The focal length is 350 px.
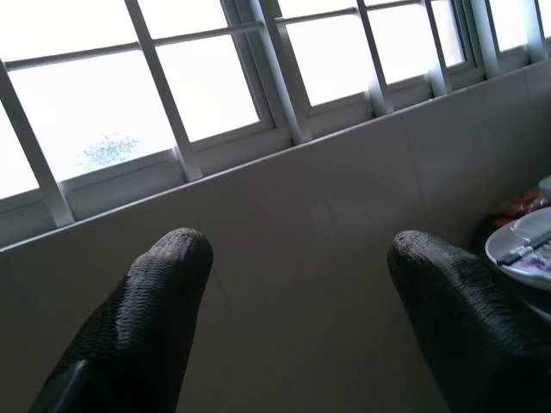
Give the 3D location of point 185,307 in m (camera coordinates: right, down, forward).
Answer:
(-0.021, 0.023, 0.079)

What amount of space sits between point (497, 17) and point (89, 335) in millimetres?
1040

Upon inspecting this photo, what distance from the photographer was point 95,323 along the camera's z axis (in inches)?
2.44

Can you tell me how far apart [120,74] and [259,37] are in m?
0.208

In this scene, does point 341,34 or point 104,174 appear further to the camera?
point 341,34

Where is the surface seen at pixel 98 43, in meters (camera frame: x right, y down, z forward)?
(-0.223, -0.202, 0.431)

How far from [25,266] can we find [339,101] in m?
0.499

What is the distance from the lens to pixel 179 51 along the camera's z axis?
48.4 cm

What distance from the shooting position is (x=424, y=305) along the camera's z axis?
82mm

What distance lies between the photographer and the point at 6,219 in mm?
390

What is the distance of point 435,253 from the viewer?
82 mm

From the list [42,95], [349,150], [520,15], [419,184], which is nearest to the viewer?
[42,95]

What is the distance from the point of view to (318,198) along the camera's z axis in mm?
479

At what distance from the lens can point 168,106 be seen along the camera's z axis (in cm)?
44.2

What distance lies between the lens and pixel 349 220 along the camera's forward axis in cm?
50.1

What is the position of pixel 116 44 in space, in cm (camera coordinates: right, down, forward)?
(-20.4, -20.4, 43.7)

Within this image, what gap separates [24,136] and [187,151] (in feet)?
0.572

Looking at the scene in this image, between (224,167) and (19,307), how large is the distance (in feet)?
0.933

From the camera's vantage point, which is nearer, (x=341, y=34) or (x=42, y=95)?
(x=42, y=95)

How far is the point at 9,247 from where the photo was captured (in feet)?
1.079

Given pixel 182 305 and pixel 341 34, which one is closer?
pixel 182 305

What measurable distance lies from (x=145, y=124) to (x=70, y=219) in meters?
0.154

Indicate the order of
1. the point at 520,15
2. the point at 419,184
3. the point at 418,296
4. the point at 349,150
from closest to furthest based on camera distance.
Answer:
the point at 418,296 → the point at 349,150 → the point at 419,184 → the point at 520,15
